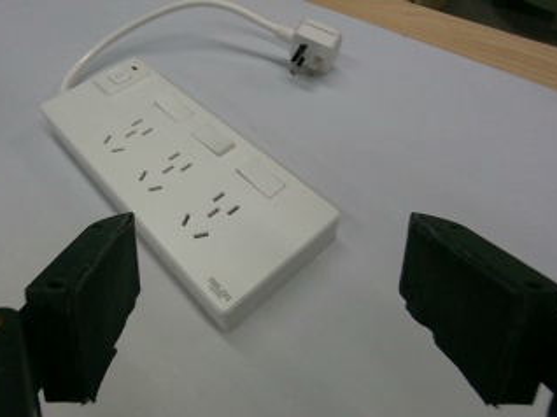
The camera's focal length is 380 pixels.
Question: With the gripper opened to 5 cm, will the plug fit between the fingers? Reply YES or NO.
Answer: YES.

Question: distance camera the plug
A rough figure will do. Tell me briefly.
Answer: From the lens, the plug is about 29 cm away.

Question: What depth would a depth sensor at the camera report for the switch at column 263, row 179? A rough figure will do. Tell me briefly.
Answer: In this image, the depth of the switch at column 263, row 179 is roughly 22 cm.

